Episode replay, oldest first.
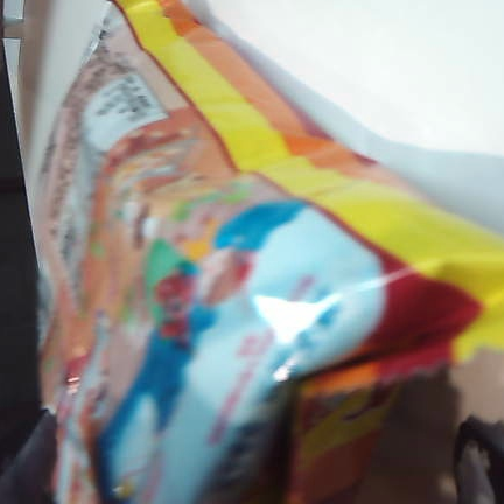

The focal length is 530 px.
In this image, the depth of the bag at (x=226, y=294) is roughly 7.1 cm.
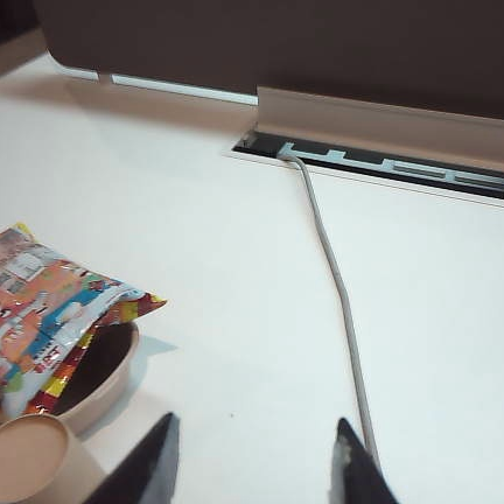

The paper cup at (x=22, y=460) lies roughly 26.4 cm from the fingertips.
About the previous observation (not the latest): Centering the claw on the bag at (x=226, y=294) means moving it 0.1 cm left and 3.6 cm up.
